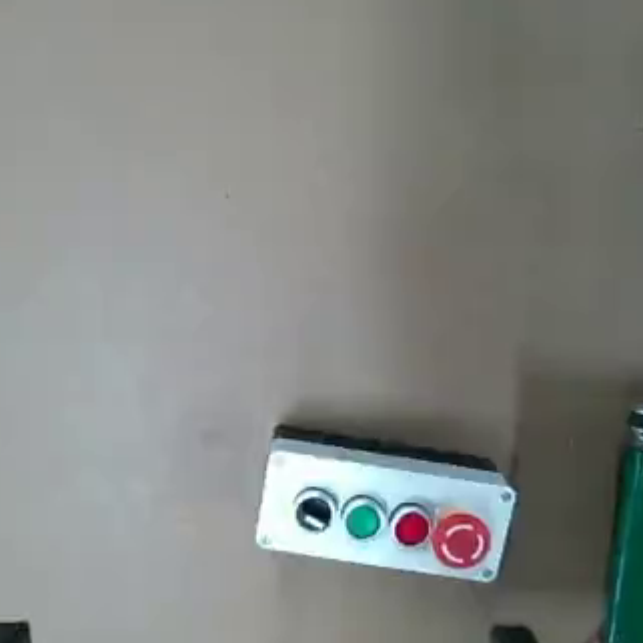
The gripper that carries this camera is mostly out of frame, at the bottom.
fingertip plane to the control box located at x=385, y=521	361 millimeters
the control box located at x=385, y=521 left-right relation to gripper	right
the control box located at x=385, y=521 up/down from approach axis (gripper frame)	down: 87 millimeters
